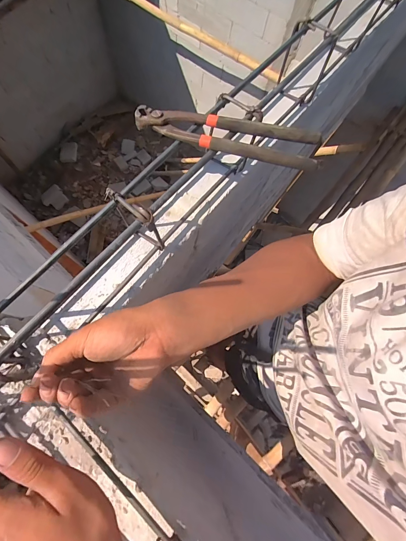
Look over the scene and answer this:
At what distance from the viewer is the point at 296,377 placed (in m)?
0.455

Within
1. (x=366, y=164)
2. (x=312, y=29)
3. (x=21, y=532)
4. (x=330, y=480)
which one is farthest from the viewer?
(x=366, y=164)

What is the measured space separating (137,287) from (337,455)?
30.5 centimetres

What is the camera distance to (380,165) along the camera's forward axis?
1.968 m

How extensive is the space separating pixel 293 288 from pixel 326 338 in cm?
8.4

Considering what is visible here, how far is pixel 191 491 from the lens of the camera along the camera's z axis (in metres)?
0.459

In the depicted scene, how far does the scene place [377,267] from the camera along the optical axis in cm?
29.3

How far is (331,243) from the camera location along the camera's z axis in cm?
35.5

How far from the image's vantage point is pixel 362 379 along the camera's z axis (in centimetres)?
28.9

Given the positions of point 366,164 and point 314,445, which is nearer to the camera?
point 314,445

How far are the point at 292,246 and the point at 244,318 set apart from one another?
125 mm

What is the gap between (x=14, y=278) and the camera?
23.48 inches

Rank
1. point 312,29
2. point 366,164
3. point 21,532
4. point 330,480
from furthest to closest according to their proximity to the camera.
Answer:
point 366,164, point 312,29, point 330,480, point 21,532

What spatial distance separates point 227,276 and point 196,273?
432 millimetres

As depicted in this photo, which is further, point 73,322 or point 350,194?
point 350,194

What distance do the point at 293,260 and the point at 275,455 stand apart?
1498mm

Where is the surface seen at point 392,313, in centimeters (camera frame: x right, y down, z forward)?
(15.5, 3.3, 25.6)

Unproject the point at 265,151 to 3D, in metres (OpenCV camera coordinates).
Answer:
(0.069, -0.135, 0.314)

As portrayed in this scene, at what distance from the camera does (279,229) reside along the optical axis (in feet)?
5.596

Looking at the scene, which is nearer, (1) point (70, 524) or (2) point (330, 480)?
(1) point (70, 524)

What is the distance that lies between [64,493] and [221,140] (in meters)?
0.352

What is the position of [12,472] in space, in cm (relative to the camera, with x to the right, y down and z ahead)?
(-13.9, 14.5, 21.1)

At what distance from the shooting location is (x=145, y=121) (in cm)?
32.7
